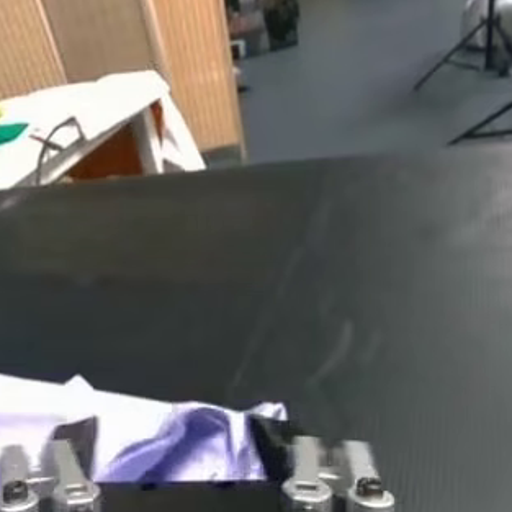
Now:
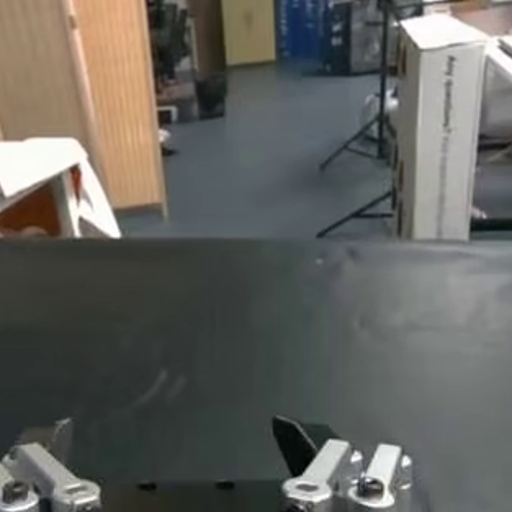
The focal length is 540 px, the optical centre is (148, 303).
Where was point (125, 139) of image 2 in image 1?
[196, 78]
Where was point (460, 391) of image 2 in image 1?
out of view
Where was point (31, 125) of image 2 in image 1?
[98, 69]
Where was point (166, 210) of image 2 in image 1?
[244, 151]
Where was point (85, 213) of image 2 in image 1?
[170, 154]
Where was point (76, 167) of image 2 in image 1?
[157, 103]
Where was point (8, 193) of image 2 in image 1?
[90, 136]
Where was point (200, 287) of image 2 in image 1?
[363, 213]
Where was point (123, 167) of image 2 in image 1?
[196, 108]
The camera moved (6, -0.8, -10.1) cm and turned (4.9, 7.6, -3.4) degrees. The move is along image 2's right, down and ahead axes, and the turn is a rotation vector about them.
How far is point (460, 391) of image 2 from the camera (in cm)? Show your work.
Match in image 1: out of view, so can't triangulate
Depth ≈ 35.3 cm
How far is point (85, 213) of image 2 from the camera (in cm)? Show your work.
Match in image 1: (170, 154)
Lens distortion: small
Without the rotation = (170, 154) rotated by (-4.9, -7.6, 3.4) degrees = (106, 202)
Shift in x = 106 - 85 = 21 px
Pixels from centre = 106 - 148 = -42 px
Depth = (focal length · move right - pixels from centre · move ahead) / shift = (540 · 6 - (-42) · (-10.1)) / 21 = (3240 - 424.2) / 21 = 2815.8 / 21 = 134.1 cm
